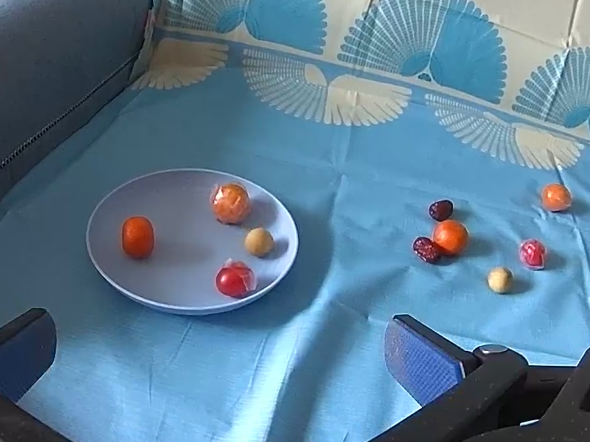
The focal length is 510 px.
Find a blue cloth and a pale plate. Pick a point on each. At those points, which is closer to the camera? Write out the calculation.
Blue cloth: at (361, 353), depth: about 37.9 cm
Pale plate: at (116, 264), depth: about 43.5 cm
Compare the depths: 37.9 < 43.5
Answer: blue cloth
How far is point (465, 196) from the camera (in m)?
0.547
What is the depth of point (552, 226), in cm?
50.5
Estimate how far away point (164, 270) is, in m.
0.440
